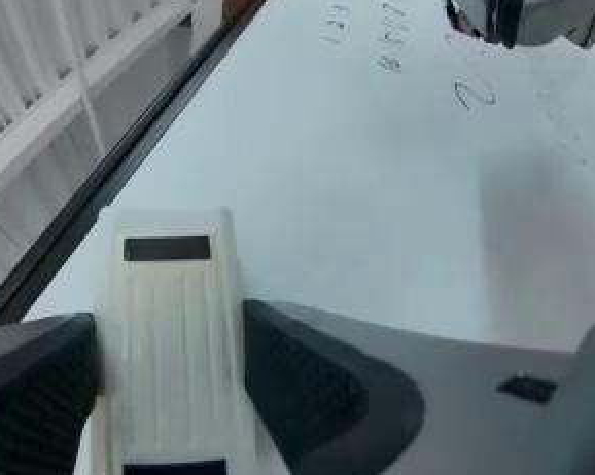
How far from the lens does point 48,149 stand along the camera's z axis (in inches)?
52.88

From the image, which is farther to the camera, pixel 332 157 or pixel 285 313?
pixel 332 157

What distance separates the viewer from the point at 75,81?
126.4 cm

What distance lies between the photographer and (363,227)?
0.191 m

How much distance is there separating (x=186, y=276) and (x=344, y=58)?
0.740 feet

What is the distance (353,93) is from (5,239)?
210.7 centimetres

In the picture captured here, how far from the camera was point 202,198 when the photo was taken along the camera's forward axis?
168 millimetres

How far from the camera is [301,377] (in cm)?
8.4

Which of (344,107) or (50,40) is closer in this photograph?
(344,107)

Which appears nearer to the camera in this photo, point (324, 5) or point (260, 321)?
point (260, 321)

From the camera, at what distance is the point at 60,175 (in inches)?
62.52

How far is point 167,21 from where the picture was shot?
1699mm

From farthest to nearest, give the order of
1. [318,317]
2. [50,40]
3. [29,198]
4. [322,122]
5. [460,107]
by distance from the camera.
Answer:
[29,198], [50,40], [460,107], [322,122], [318,317]

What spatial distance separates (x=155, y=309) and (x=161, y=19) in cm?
234.6

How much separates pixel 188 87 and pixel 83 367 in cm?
18.7

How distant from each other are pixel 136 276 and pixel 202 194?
81 millimetres

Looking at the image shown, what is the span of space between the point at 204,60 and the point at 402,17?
0.749 ft

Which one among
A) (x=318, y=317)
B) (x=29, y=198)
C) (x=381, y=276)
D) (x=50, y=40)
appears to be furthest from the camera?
(x=29, y=198)

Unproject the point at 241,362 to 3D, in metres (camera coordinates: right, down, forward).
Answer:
(-0.016, 0.042, 0.105)

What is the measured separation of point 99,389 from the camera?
0.279 feet

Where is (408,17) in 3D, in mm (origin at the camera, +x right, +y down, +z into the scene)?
(138, -221, 297)

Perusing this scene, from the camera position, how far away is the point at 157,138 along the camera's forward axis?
0.170m

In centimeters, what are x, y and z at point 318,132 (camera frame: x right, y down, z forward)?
(1.6, -6.8, 20.5)
